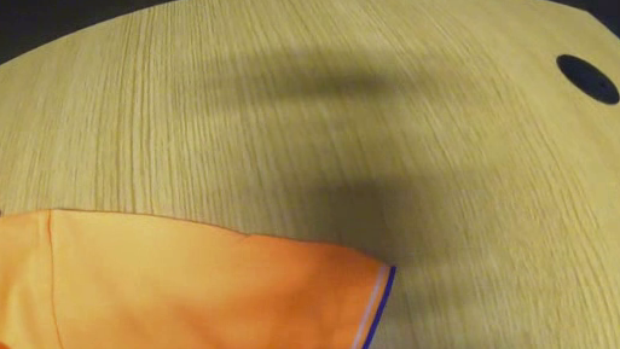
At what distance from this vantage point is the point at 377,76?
0.20 meters

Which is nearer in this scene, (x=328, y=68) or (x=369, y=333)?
(x=369, y=333)

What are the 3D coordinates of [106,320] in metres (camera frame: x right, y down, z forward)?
(-0.079, 0.060, 0.125)

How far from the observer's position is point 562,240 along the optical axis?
0.490 ft

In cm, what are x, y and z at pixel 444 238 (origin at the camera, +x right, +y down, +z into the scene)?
(5.4, 2.7, 14.9)

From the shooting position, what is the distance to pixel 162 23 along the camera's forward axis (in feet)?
0.80

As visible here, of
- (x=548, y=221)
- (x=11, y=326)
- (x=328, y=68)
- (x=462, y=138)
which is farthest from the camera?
(x=328, y=68)

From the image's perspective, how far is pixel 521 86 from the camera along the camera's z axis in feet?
0.67

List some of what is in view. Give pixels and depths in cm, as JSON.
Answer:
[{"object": "sleeve", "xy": [270, 325], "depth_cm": 12.6}]

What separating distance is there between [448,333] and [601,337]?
0.08m

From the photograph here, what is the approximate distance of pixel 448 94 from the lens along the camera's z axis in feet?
0.64

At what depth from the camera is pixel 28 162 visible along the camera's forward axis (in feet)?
0.58

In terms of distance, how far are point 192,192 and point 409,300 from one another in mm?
101

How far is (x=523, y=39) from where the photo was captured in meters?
0.24

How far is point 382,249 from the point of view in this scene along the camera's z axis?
14.7cm

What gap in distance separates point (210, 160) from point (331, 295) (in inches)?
3.37

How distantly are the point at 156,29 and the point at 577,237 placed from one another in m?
0.28

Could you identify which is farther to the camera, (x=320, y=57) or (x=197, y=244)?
(x=320, y=57)
